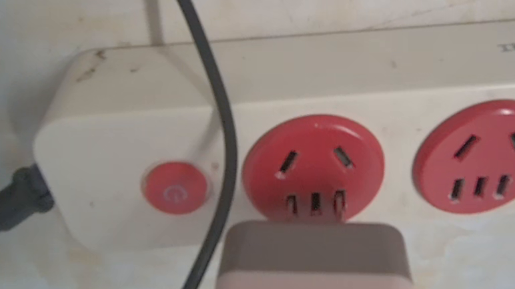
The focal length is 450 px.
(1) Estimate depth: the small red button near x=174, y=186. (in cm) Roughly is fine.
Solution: 11 cm
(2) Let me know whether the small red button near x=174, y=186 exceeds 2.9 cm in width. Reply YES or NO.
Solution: NO
